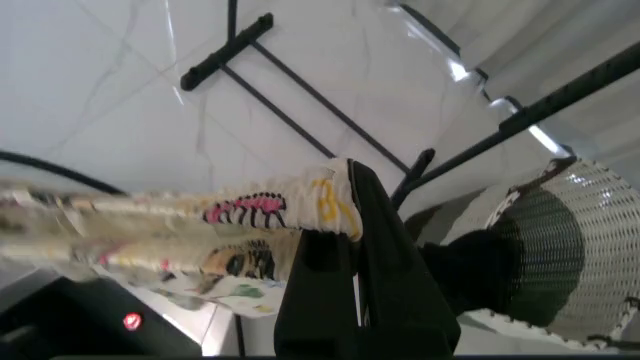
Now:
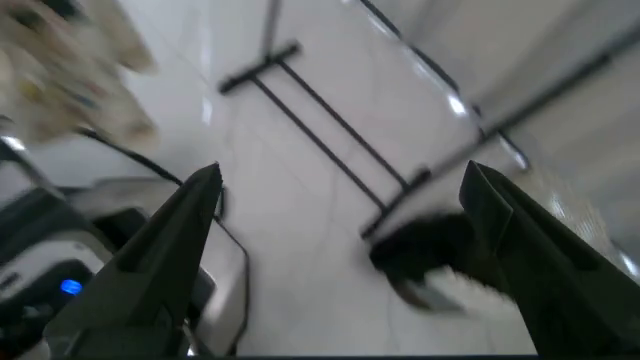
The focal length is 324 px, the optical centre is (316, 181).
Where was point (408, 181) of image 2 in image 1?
[412, 167]
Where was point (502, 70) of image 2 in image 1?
[510, 25]
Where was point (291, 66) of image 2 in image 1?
[265, 45]
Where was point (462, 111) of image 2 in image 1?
[464, 76]
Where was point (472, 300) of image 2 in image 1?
[507, 326]
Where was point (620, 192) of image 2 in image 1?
out of view
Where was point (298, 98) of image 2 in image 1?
[277, 84]
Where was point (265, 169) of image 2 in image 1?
[248, 176]
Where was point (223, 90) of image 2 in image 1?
[189, 86]
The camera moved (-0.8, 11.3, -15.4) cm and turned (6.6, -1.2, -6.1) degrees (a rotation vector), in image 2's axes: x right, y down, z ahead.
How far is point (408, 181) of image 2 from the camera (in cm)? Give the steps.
Match in image 1: (412, 167)
Lens distortion: small
With the camera's turn undone = (412, 167) rotated by (-6.6, 1.2, 6.1) degrees = (419, 215)
Disparity in y = 215 - 181 = 34 px
Pixels from centre = 215 - 181 = 34 px
Depth = (focal length · move down - pixels from centre · move ahead) / disparity = (324 · 11.3 - 34 · (-15.4)) / 34 = (3661.2 - (-523.6)) / 34 = 4184.8 / 34 = 123.1 cm
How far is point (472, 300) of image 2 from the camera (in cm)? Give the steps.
Match in image 1: (507, 326)
Lens distortion: small
With the camera's turn undone = (507, 326) rotated by (-6.6, 1.2, 6.1) degrees = (509, 398)
Disparity in y = 398 - 300 = 98 px
Pixels from centre = 398 - 181 = 217 px
Depth = (focal length · move down - pixels from centre · move ahead) / disparity = (324 · 11.3 - 217 · (-15.4)) / 98 = (3661.2 - (-3341.8)) / 98 = 7003 / 98 = 71.5 cm
